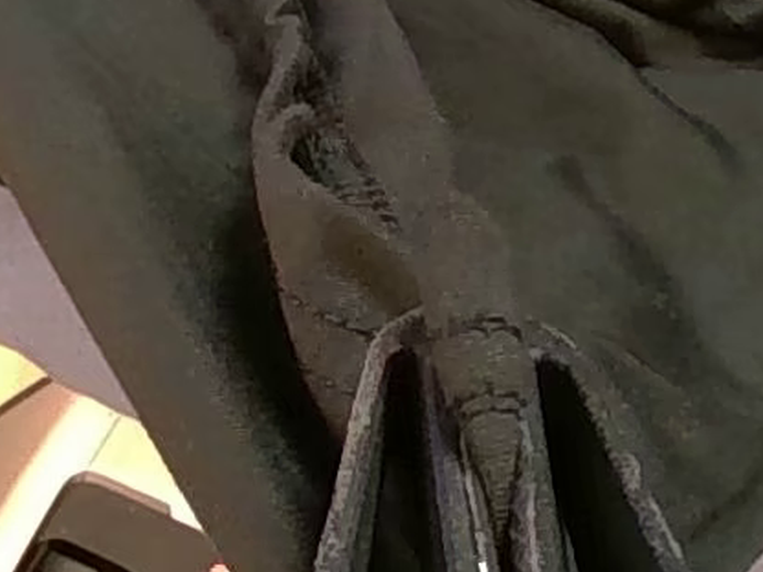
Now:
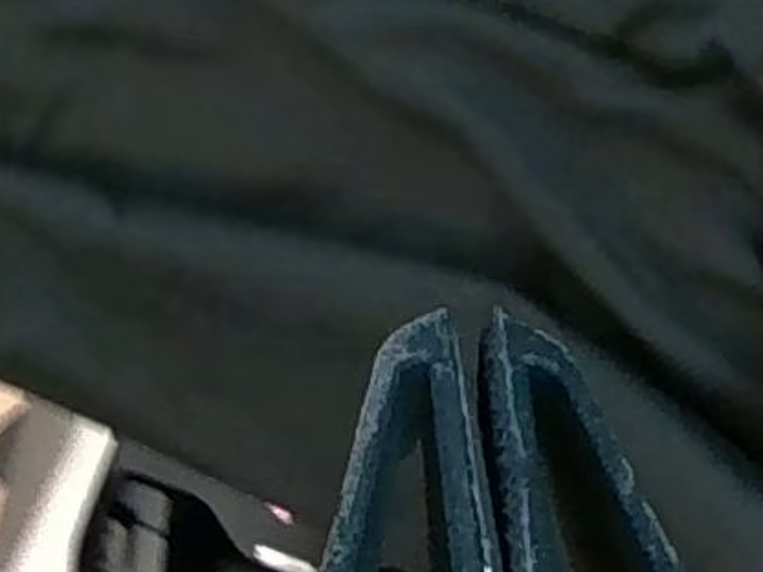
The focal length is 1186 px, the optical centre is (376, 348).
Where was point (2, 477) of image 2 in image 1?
out of view
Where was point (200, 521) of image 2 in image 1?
out of view
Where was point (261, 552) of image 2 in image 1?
out of view
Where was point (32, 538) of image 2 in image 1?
out of view
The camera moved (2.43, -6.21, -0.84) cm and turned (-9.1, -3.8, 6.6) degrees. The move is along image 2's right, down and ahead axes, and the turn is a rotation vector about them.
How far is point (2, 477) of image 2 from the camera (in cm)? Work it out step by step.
In image 1: out of view, so can't triangulate
Depth ≈ 86.6 cm
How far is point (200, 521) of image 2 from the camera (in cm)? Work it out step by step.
In image 1: out of view, so can't triangulate
Depth ≈ 82.9 cm
